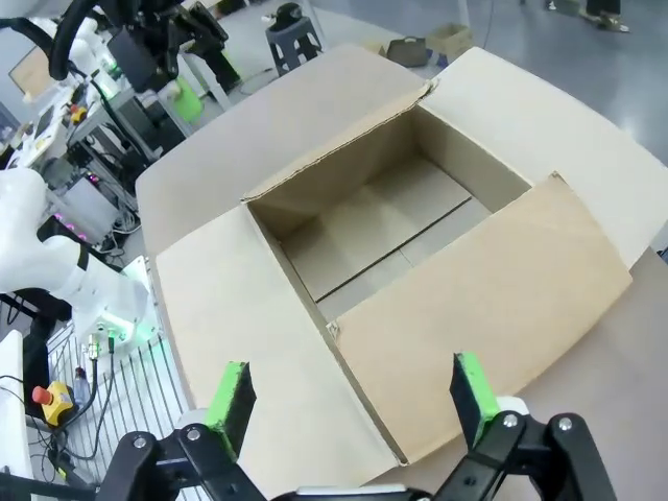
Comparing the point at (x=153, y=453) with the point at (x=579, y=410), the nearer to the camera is the point at (x=153, y=453).
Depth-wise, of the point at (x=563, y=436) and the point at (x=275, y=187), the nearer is the point at (x=563, y=436).
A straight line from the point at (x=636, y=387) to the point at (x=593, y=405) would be 4.9 centimeters long.
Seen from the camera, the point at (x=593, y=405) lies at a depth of 27.3 centimeters.
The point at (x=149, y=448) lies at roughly 8.7 centimeters from the camera.
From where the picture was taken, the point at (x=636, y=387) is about 25.8 centimeters away.
